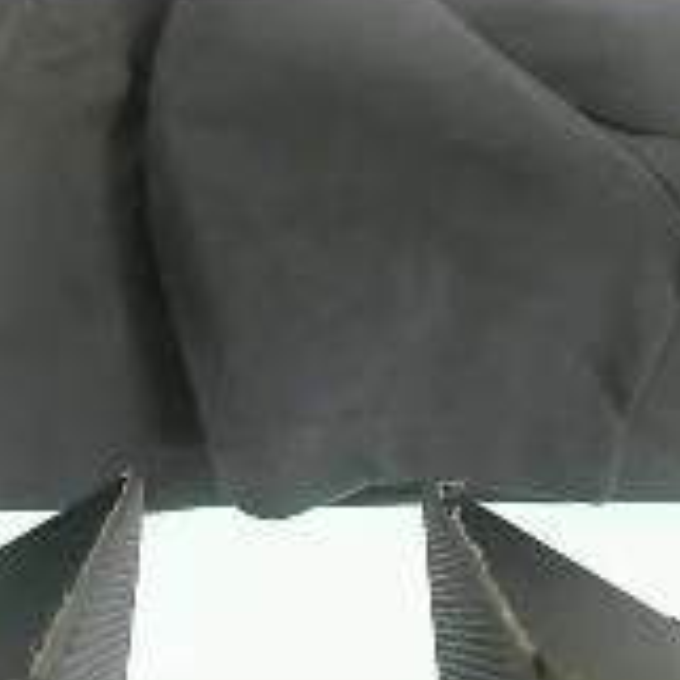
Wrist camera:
**Question:** Tell me the distance from the viewpoint to point (416, 656).
**Answer:** 0.311 m

**Question:** Tell me the distance from the viewpoint to point (154, 665).
**Answer:** 0.273 m

**Question:** Tell me the distance from the viewpoint to point (394, 572).
**Answer:** 0.307 m

**Question:** Tell me the distance from the viewpoint to point (652, 576).
**Answer:** 0.356 m

**Question:** Tell me the distance from the viewpoint to point (631, 542).
**Answer:** 0.350 m

**Question:** Tell me the distance from the viewpoint to point (289, 610).
**Answer:** 0.291 m

